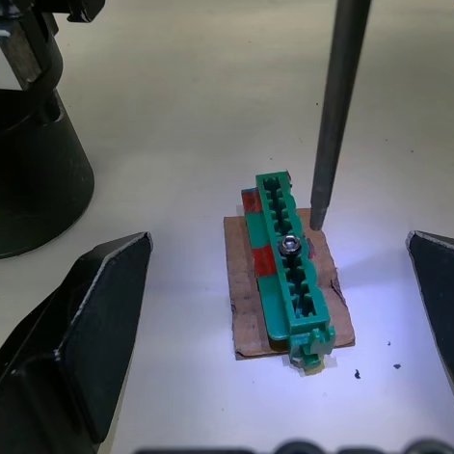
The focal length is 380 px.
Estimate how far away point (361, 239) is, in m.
0.104
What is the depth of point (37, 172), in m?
0.094
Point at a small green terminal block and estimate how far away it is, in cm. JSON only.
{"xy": [297, 318], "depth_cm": 8.0}
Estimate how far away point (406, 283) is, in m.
0.096
